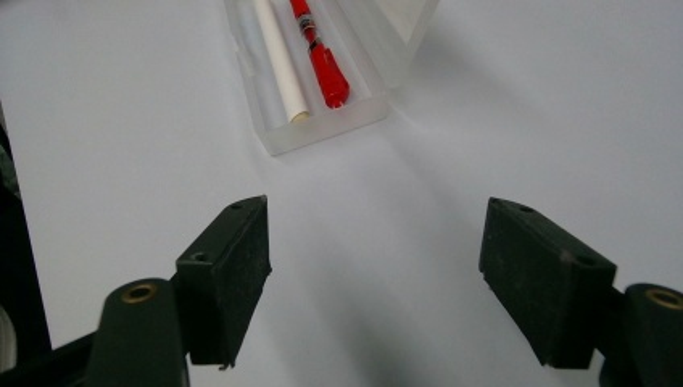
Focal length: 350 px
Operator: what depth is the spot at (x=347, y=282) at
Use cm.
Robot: The spot at (x=347, y=282) sits about 15.2 centimeters away.
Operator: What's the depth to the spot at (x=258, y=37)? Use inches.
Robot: 9.9 inches or so.
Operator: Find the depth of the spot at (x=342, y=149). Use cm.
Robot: I'd say 18.9 centimeters.
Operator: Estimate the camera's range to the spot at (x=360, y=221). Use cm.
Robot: It's 16.6 centimeters away.
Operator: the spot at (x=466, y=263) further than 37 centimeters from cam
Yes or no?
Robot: No
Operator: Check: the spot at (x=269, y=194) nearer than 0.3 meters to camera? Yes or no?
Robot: Yes
